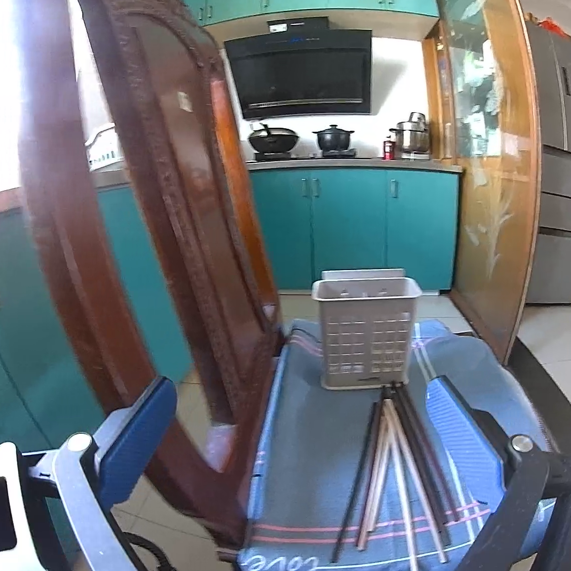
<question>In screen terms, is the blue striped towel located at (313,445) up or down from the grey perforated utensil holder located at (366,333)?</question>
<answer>down</answer>
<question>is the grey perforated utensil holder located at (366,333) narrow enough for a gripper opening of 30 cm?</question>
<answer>yes</answer>
